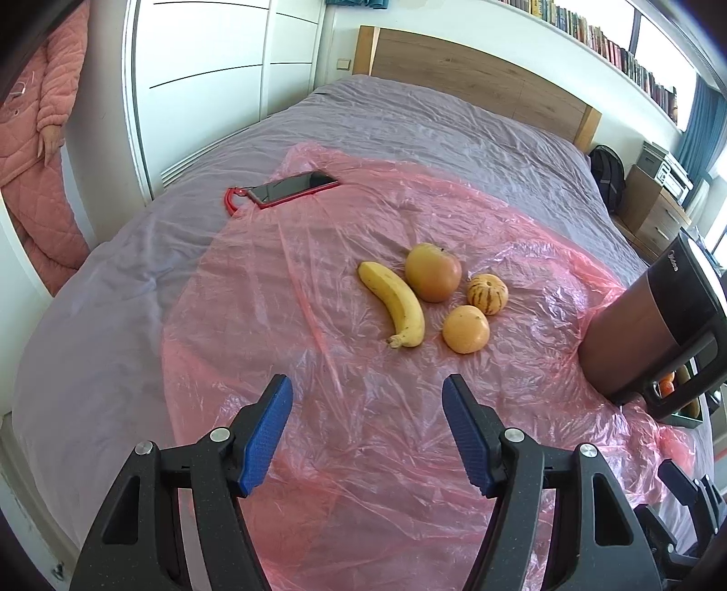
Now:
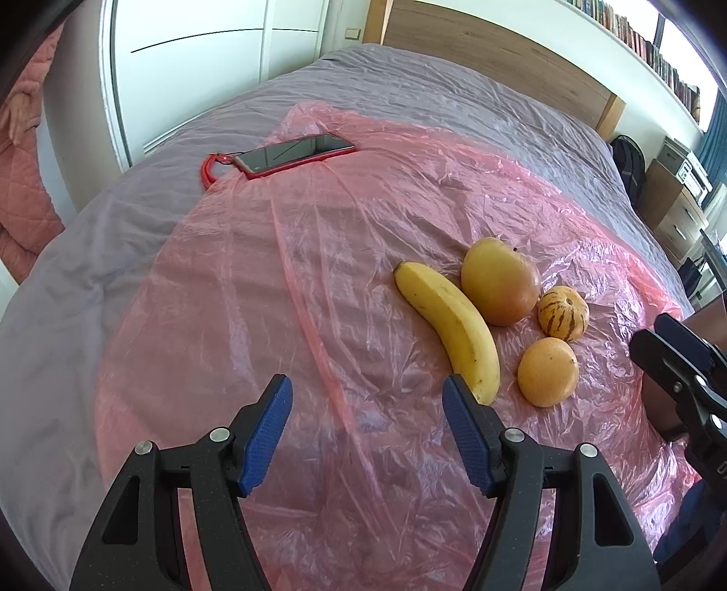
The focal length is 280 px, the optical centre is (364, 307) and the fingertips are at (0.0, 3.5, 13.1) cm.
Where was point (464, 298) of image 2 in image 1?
[401, 281]
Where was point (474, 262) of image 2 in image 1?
[410, 260]
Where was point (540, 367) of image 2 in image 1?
[454, 322]
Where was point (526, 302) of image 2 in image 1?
[450, 284]
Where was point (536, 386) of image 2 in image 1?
[452, 335]
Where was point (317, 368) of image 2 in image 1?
[306, 320]
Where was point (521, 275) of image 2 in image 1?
[445, 267]
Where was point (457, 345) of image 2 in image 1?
[395, 309]
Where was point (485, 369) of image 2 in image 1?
[410, 321]
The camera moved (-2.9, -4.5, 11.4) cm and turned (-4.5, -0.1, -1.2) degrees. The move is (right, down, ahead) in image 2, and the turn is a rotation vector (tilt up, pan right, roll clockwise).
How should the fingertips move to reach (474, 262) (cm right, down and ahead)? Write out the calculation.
In image 1: (410, 260)
Lens distortion: too large to triangulate
Depth ≈ 20.5 cm
Right of the camera ≈ 8.6 cm
Down from the camera ≈ -3.5 cm
From the fingertips = (right, down, depth) − fingertips = (8.6, -3.5, 20.5) − (0.0, 3.5, 13.1) = (8.6, -7.0, 7.4) cm
Would the fingertips close on that exact spot? no
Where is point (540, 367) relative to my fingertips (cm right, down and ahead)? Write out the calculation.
In image 1: (454, 322)
Lens distortion: too large to triangulate
Depth ≈ 16.3 cm
Right of the camera ≈ 12.3 cm
Down from the camera ≈ 4.2 cm
From the fingertips = (right, down, depth) − fingertips = (12.3, 4.2, 16.3) − (0.0, 3.5, 13.1) = (12.3, 0.7, 3.2) cm
Would the fingertips close on that exact spot? no
